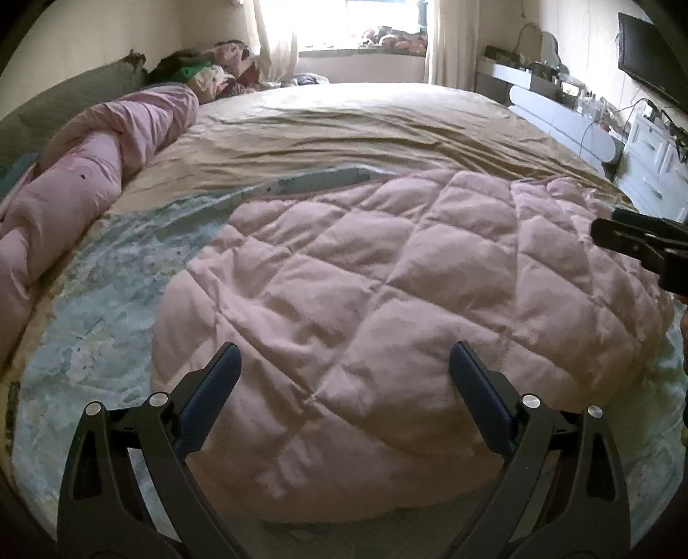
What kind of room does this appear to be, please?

It appears to be a bedroom.

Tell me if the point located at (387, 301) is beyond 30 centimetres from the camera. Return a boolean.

False

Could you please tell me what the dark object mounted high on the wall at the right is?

A flat-screen television

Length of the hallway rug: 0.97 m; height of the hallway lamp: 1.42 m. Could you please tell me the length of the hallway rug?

0.97 m

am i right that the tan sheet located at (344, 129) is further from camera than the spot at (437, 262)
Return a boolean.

True

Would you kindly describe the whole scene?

A pink quilted item lies spread out on a large bed with tan and blue-green patterned coverings, and dark gripper parts are visible in the foreground. A rolled pink quilt and a pile of clothes are on the left, with a bright curtained window at the back. White furniture holding assorted items stands along the right side.

